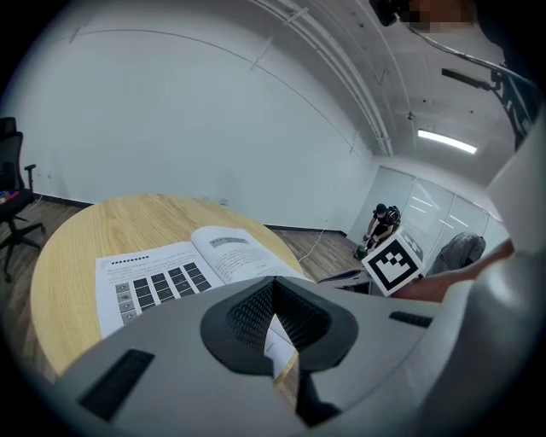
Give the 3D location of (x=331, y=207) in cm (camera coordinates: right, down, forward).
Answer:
(142.2, -23.9, 304.3)

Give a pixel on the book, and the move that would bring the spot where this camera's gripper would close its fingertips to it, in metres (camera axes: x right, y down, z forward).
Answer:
[170, 273], offset (-0.164, 0.031, 0.044)

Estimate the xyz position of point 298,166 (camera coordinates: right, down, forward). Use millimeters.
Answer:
(394, -845, 2013)

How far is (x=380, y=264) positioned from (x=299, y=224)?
256.7 centimetres

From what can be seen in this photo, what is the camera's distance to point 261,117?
1.391 metres

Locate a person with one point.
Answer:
[384, 224]

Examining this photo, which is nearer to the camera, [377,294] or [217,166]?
[377,294]

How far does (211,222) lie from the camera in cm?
36.6

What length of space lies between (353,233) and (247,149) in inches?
152.63

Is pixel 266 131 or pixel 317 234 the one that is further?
pixel 317 234

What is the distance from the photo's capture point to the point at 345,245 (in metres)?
3.058

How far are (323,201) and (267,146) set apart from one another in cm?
178.8

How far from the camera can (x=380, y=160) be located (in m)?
3.167

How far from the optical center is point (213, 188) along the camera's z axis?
151.2cm

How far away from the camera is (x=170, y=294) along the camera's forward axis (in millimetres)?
128

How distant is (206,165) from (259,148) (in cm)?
71.3

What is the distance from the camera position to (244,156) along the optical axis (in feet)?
5.020

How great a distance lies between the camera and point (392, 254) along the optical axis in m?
0.129
